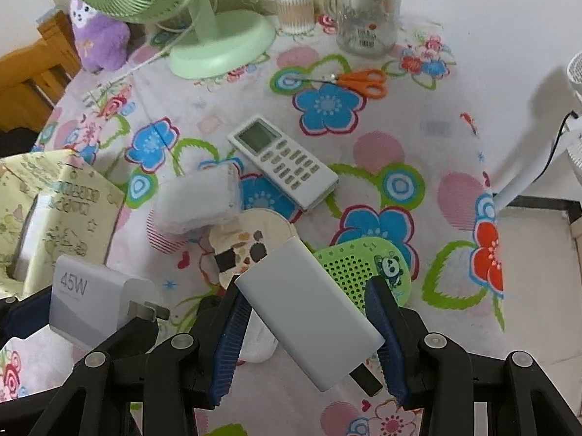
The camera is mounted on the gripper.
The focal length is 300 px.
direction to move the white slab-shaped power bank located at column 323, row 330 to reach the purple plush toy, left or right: left
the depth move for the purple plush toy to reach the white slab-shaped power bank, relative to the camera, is closer
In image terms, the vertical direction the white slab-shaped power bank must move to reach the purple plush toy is up.
